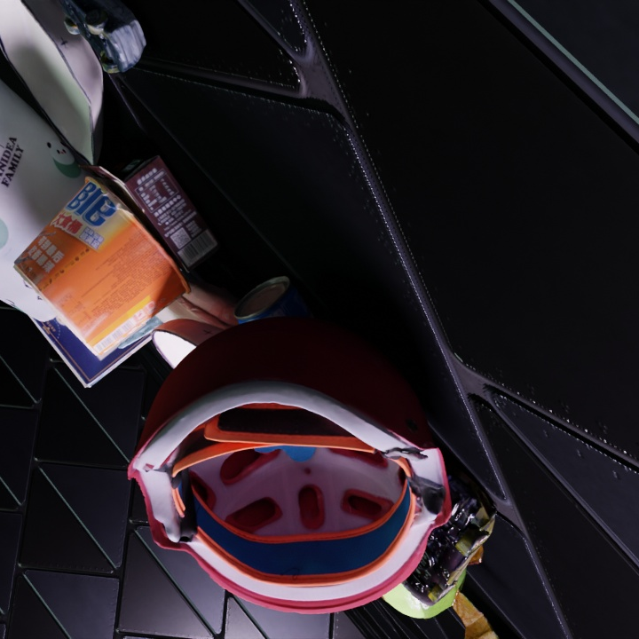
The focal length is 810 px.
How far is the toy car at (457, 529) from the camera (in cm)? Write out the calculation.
Opposite edges: (472, 477), (423, 602)
True size ≈ 10.7 cm
Size in pixels = sqrt((472 - 423)^2 + (602 - 477)^2) = 134 px
Depth = focal length * true size / size in pixels = 810 * 10.7 / 134 = 64.7 cm
